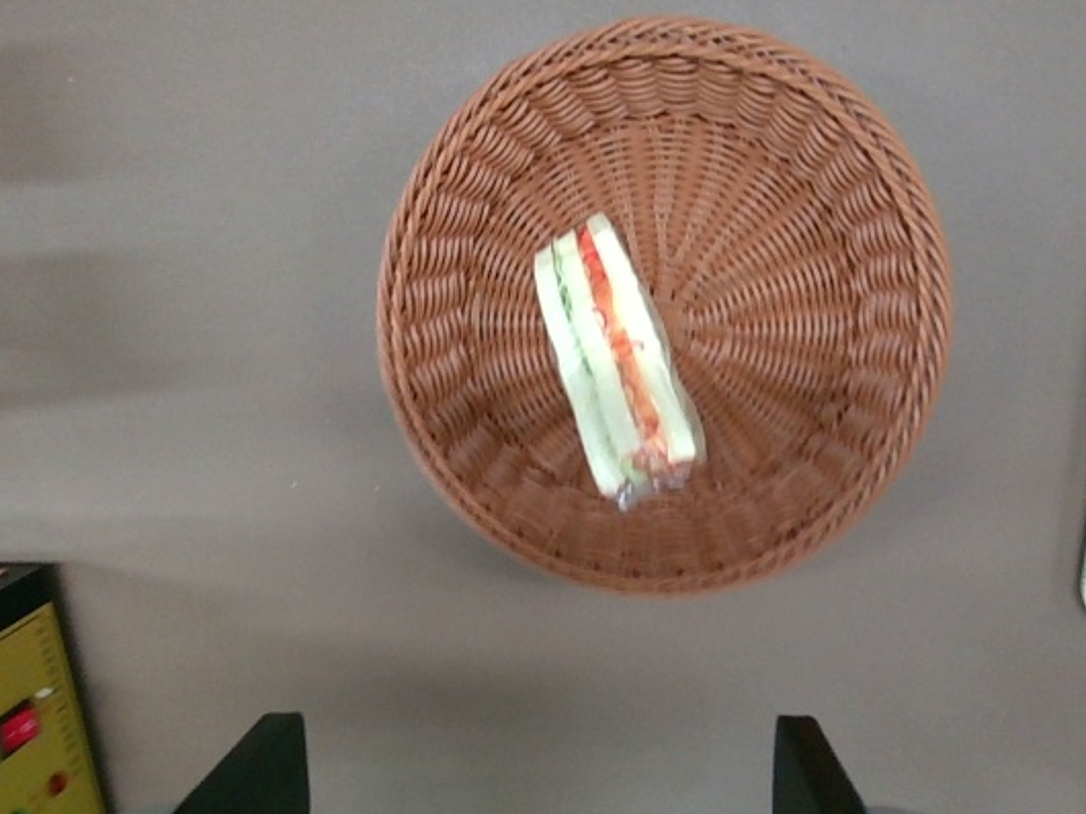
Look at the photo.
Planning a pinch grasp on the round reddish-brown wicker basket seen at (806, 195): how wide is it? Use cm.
28.9
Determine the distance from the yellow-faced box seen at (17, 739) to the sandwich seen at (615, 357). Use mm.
448
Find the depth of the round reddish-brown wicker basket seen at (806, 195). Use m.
0.423
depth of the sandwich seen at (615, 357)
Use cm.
36.9
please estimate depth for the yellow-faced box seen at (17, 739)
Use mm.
492
